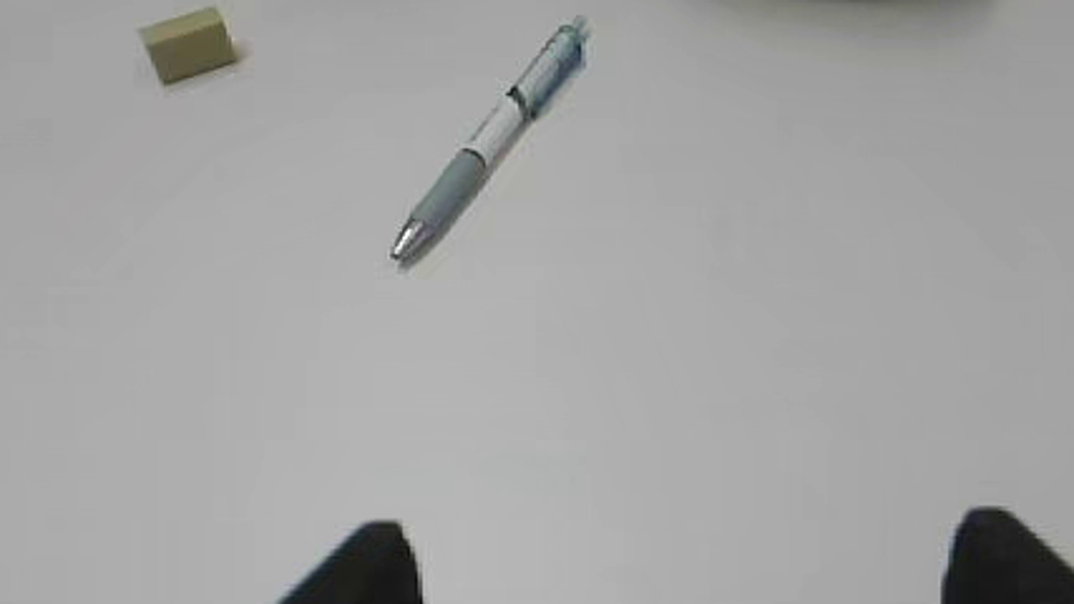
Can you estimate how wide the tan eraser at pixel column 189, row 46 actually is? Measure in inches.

About 1.2 inches

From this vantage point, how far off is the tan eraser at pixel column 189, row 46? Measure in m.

About 0.493 meters

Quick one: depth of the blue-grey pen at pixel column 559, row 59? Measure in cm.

About 50.0 centimeters

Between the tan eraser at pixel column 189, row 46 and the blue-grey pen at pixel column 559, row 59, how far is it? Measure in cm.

About 14.6 centimeters

